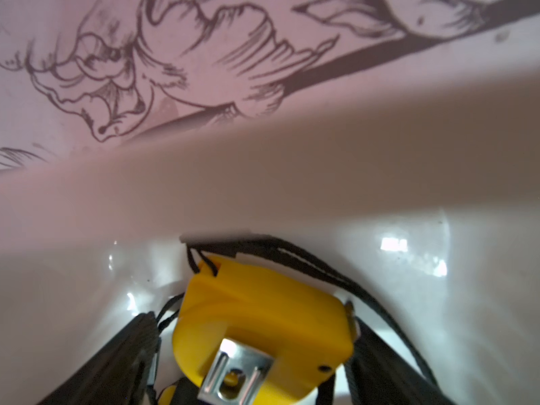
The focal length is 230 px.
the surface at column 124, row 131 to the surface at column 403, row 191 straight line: 9 cm.
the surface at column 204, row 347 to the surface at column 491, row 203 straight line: 10 cm.
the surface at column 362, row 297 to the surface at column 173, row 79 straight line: 10 cm.
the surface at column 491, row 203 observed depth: 7 cm.
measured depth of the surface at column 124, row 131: 8 cm.
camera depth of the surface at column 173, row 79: 7 cm.
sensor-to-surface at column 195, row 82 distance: 7 cm.
